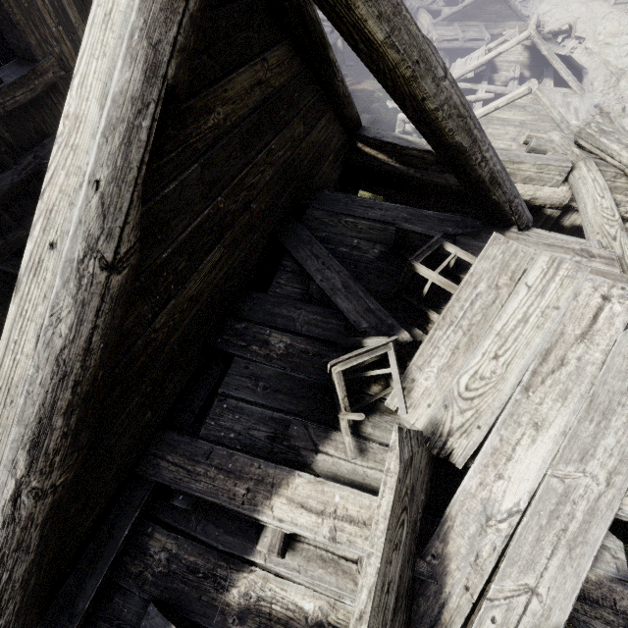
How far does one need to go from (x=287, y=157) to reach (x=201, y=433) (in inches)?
122

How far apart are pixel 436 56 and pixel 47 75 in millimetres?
6289

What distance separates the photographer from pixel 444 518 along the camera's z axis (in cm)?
215

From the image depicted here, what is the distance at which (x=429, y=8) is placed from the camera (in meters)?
29.8

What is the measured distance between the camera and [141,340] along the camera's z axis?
2188mm

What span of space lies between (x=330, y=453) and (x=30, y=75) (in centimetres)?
716

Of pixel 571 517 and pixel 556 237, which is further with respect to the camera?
pixel 556 237

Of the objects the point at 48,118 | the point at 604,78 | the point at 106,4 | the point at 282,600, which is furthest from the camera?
the point at 604,78

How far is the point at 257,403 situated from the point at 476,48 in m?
37.0

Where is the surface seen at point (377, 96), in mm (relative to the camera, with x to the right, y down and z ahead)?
(5993, -20582, 29734)

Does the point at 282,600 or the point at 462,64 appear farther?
the point at 462,64

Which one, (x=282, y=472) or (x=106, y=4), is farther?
(x=282, y=472)

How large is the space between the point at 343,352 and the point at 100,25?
8.78 feet

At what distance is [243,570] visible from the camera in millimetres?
2309

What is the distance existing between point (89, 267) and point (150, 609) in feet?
7.52

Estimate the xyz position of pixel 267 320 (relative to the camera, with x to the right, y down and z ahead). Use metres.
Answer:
(-0.49, 0.07, 3.27)

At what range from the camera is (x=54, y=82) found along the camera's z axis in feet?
17.4

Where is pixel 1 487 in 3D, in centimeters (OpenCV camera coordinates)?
(-137, 76, 138)

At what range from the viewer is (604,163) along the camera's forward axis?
5.57 meters

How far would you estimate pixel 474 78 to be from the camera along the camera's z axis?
77.6ft

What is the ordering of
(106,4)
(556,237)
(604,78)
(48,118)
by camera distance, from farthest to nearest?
(604,78)
(48,118)
(556,237)
(106,4)

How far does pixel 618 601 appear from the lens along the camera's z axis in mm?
2092

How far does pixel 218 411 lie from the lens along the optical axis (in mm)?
2764
